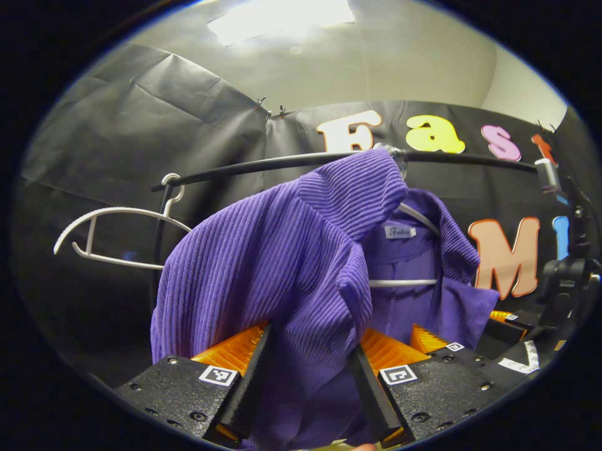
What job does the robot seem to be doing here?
It seems to be handling a garment on a hanger at a clothes rail, either hanging it up or taking it down.

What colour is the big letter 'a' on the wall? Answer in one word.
Yellow

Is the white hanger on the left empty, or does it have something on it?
The white hanger on the left is empty.

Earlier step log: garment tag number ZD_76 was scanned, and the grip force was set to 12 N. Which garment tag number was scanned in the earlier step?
The garment tag number scanned was ZD_76.

How far does the camera sit from the shirt seen at (x=284, y=263)? No need to be exact.
114 mm

How far off is the rail seen at (x=284, y=161) from whoever took this picture? No need to be exact.
245 mm

